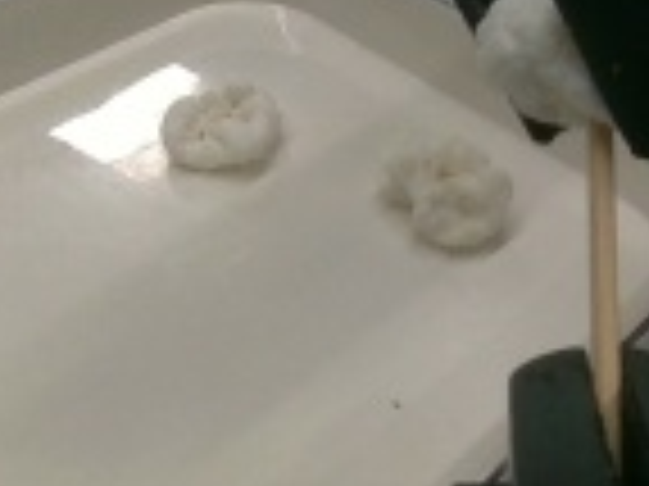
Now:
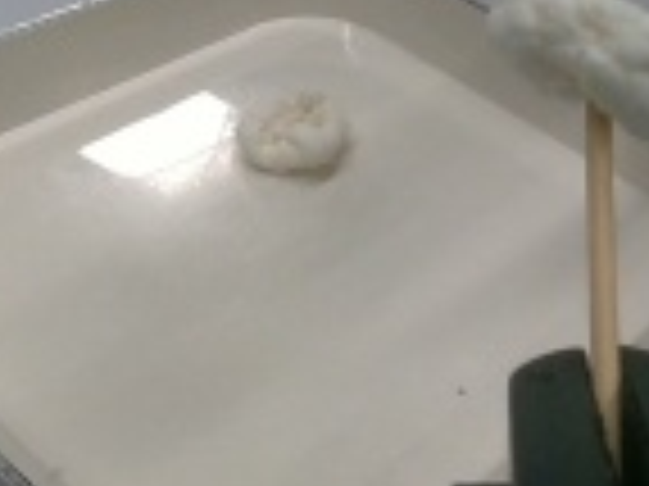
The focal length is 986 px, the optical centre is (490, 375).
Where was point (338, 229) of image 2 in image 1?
[268, 231]
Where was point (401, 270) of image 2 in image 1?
[335, 274]
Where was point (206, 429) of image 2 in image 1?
[121, 454]
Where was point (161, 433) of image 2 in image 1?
[72, 460]
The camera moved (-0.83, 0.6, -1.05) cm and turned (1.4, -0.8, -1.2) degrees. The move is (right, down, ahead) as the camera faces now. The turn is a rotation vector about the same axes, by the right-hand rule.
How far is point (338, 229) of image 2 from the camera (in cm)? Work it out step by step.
Match in image 1: (268, 231)
Lens distortion: small
Without the rotation = (268, 231) rotated by (-1.4, 0.8, 1.2) degrees = (286, 251)
Parallax in x = 286 - 338 = -52 px
Pixels from centre = 286 - 490 = -204 px
Depth = (focal length × move right - pixels from centre × move ahead) / parallax = (986 × (-0.83) - (-204) × (-1.05)) / (-52) = (-818.38 - 214.2) / (-52) = -1032.58 / (-52) = 19.9 cm
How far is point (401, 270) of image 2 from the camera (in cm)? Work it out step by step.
Match in image 1: (335, 274)
Lens distortion: small
Without the rotation = (335, 274) rotated by (-1.4, 0.8, 1.2) degrees = (351, 295)
Parallax in x = 351 - 401 = -50 px
Pixels from centre = 351 - 490 = -139 px
Depth = (focal length × move right - pixels from centre × move ahead) / parallax = (986 × (-0.83) - (-139) × (-1.05)) / (-50) = (-818.38 - 145.95) / (-50) = -964.33 / (-50) = 19.3 cm
